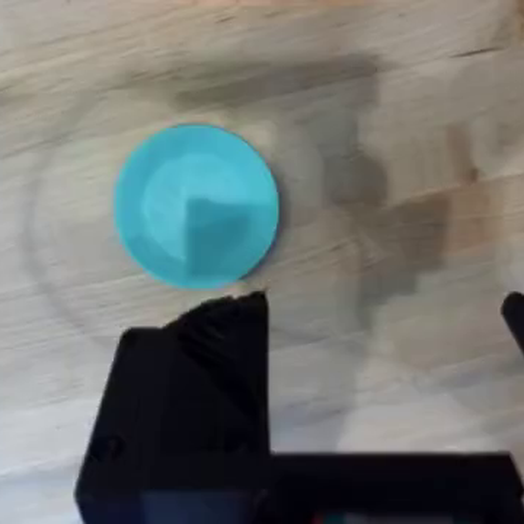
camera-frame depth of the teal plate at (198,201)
37.3 cm.
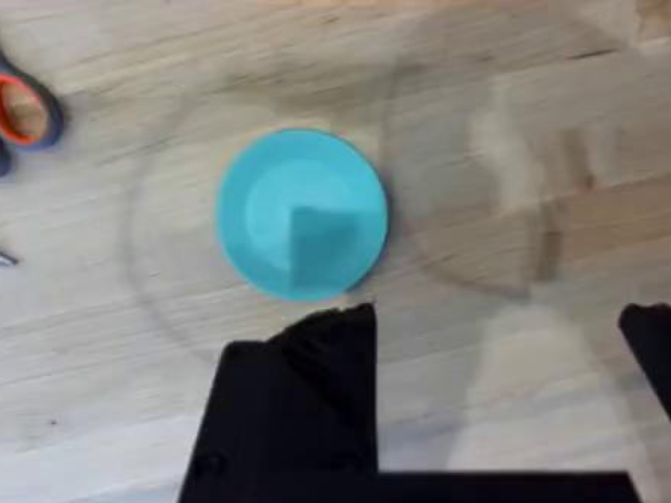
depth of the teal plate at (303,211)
37.3 cm.
